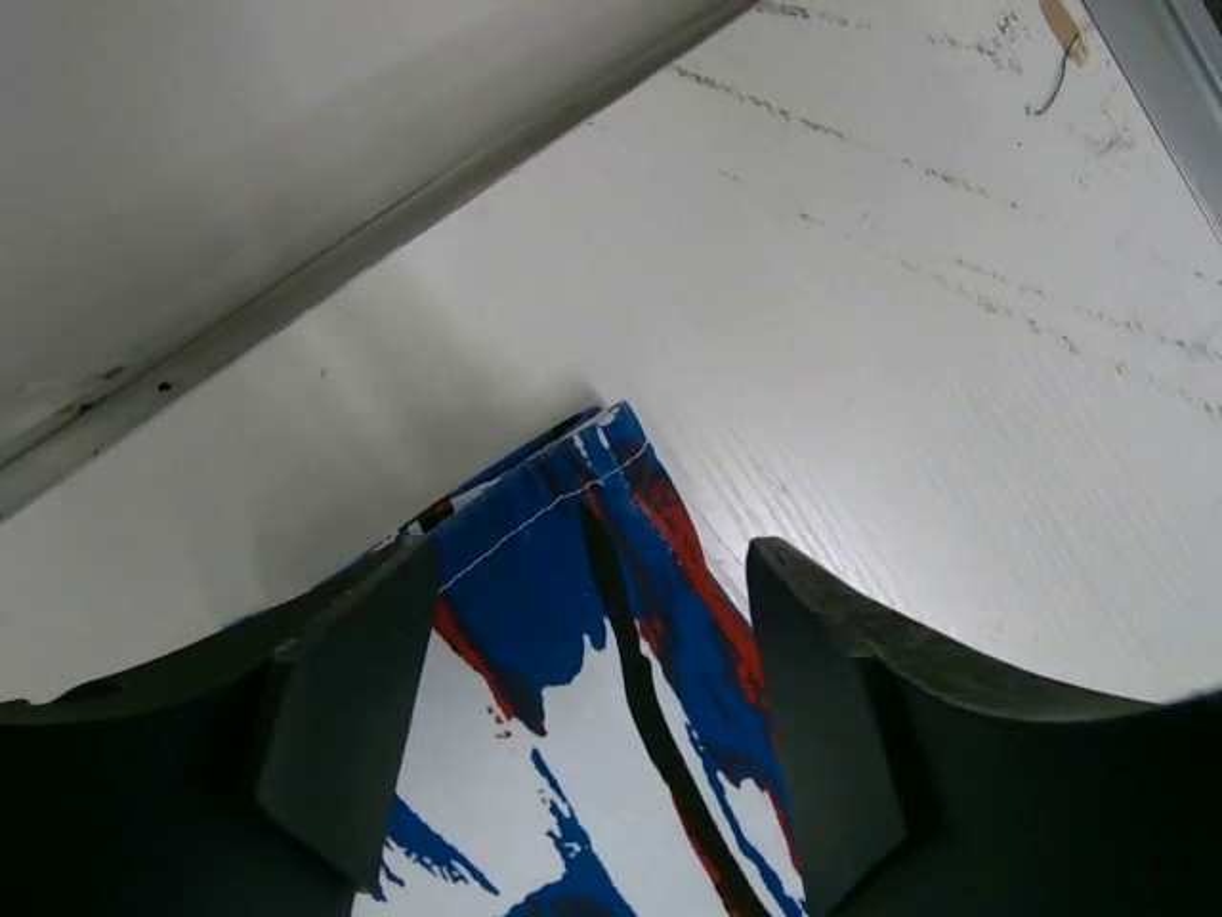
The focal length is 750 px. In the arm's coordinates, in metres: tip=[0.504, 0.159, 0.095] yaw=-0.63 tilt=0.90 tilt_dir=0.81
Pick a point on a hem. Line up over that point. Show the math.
Hem: at (543, 486)
Going straight down, the gripper lands at: (561, 526)
Error right in the picture: about -0.005 m
Error up in the picture: about 0.011 m
Picture right, in the arm's axes = (cos(yaw), sin(yaw)) = (cos(-0.63), sin(-0.63)) = (0.808, -0.589)
Picture up, in the arm's axes = (-sin(yaw), cos(yaw)) = (0.589, 0.808)
Move = error right * picture right + error up * picture up = -0.005 * (0.808, -0.589) + 0.011 * (0.589, 0.808) = (0.002, 0.012) m
New position = tip + move = (0.504, 0.159) + (0.002, 0.012) = (0.506, 0.171) m
Distance to move = sqrt(0.002^2 + 0.012^2) = 0.012 m
Lined up to begin with (within 0.02 m)? 0.012 < 0.02, so yes
